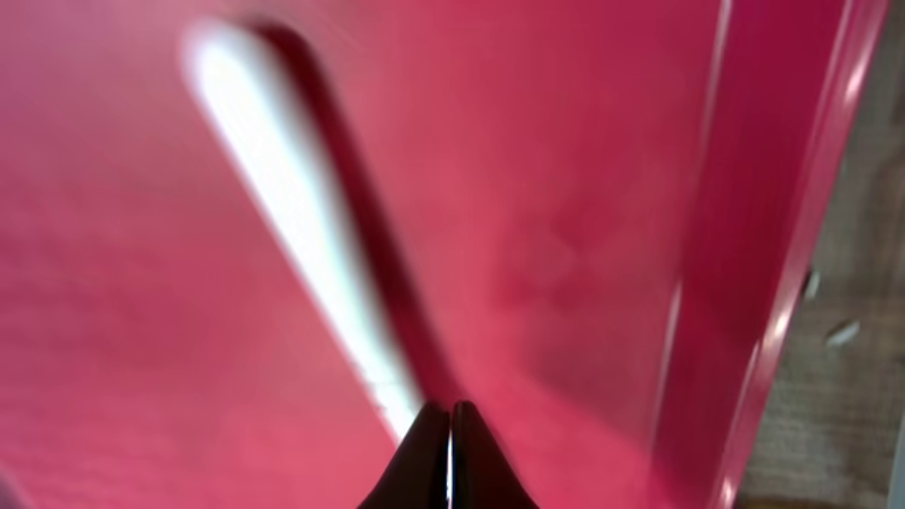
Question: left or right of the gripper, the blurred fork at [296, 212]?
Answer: The blurred fork at [296, 212]? left.

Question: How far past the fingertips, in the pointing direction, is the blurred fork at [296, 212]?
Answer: It's 3.5 centimeters.

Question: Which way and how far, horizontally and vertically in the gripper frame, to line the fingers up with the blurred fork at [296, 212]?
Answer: You'd move 3.8 centimeters to the left and 3.3 centimeters up.

